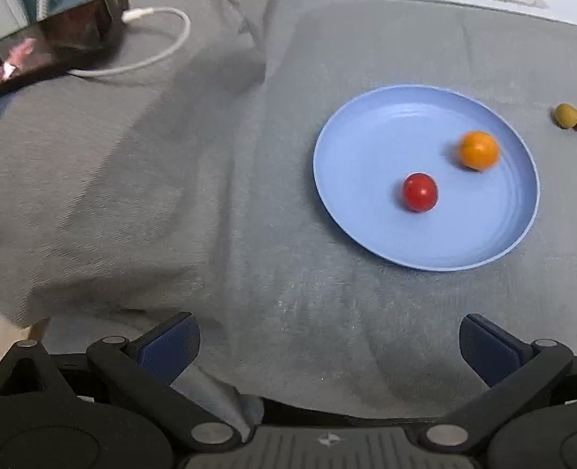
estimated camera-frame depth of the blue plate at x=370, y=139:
355 millimeters
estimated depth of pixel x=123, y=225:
226 millimeters
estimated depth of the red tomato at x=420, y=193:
302 millimeters
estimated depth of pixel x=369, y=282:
300 millimeters
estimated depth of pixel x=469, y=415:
62 millimeters
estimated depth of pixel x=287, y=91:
415 millimeters
